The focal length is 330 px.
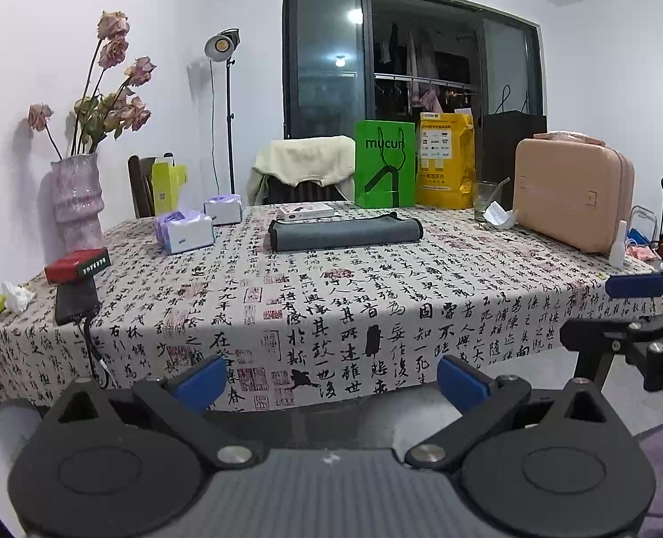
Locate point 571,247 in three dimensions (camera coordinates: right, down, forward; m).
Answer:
(0.536, -0.052, 0.600)

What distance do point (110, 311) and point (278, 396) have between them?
25.1 cm

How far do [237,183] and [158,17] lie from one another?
119.8cm

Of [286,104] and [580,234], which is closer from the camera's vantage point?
[580,234]

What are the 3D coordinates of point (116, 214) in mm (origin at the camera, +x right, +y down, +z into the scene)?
(-725, -187, 941)

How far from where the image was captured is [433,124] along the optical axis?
0.91 metres

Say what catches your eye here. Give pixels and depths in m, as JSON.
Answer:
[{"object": "folded towel", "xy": [346, 235], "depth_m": 0.602}]

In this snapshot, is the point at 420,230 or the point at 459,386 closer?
the point at 459,386

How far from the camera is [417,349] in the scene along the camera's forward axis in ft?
1.30

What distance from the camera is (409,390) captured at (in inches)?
16.15

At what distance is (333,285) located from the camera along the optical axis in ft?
1.46

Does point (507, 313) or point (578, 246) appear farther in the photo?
point (578, 246)

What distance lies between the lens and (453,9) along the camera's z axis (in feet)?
6.76

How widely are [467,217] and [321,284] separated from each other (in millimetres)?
587

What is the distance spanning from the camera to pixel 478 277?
0.46m

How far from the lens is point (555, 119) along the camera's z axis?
7.566 feet

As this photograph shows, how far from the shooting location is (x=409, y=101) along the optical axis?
126.34 inches

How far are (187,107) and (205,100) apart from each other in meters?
0.19
